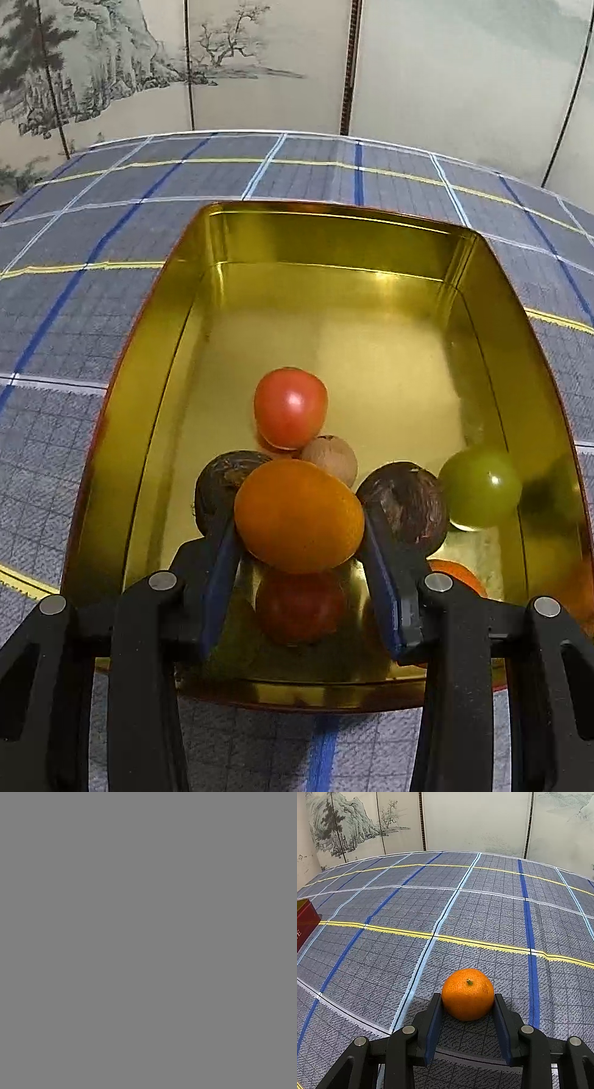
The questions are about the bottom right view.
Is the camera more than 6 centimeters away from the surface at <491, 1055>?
yes
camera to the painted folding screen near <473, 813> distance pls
56.5 centimeters
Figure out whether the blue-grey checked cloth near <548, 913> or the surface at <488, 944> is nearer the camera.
the surface at <488, 944>
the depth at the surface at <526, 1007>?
11.1 centimeters
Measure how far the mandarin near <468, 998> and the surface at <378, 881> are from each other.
31.5 centimeters
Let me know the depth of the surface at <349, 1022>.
11.6 centimeters
